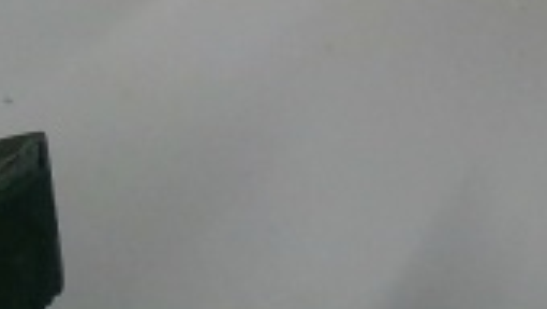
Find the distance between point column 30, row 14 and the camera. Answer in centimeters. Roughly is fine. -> 20 centimeters
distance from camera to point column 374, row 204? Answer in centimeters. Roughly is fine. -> 18 centimeters
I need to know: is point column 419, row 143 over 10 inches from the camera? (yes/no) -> no
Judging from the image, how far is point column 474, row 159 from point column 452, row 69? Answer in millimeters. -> 33 millimeters
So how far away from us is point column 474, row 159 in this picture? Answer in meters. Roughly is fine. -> 0.19 meters
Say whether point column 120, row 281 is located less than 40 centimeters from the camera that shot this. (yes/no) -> yes
